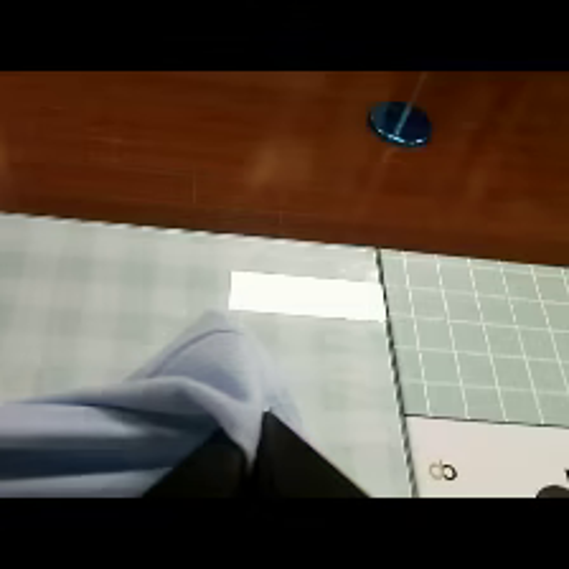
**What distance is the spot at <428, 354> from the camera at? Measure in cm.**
Approx. 73.3 cm

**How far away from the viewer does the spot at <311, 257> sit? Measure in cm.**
Approx. 79.0 cm

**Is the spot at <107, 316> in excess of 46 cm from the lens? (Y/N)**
Y

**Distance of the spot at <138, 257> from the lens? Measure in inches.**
Approx. 29.4 in

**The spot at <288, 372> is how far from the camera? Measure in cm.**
Approx. 68.5 cm

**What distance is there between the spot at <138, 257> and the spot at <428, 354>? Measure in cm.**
Approx. 38.7 cm

